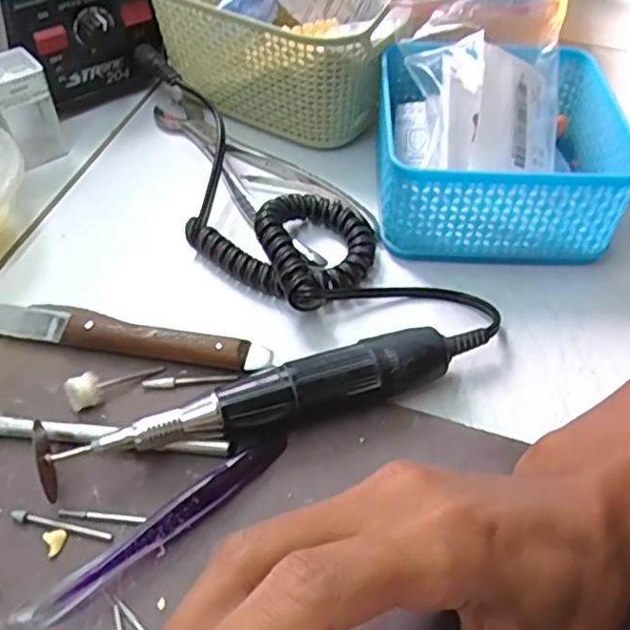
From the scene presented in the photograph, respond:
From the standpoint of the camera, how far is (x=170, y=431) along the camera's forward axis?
272 mm

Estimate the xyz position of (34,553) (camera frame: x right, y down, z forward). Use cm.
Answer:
(-10.8, 9.2, 25.7)

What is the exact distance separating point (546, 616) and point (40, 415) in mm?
221

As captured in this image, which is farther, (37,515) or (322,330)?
(322,330)

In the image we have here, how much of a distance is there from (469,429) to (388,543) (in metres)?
0.142

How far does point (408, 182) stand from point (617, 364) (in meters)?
0.137

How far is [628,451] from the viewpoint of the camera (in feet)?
0.750

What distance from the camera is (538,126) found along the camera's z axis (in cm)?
35.6

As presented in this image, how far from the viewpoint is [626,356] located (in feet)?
1.059

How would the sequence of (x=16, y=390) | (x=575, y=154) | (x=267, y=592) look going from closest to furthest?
(x=267, y=592)
(x=16, y=390)
(x=575, y=154)

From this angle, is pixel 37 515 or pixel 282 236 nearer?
pixel 37 515

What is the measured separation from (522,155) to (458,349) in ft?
0.378

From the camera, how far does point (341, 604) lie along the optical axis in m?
0.145

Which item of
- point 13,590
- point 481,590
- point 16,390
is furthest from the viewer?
point 16,390

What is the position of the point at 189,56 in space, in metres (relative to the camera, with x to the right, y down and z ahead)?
(-0.082, -0.169, 0.419)

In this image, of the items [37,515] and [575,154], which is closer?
[37,515]

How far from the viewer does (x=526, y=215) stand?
33.6 centimetres

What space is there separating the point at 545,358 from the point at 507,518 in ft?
0.537

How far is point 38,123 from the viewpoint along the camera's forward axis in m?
0.434

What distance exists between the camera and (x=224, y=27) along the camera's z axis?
0.383m

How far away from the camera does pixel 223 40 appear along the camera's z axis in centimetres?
39.2

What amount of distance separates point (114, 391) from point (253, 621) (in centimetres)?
18.4

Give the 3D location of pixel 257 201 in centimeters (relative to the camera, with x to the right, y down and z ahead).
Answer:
(-3.5, -7.0, 39.7)
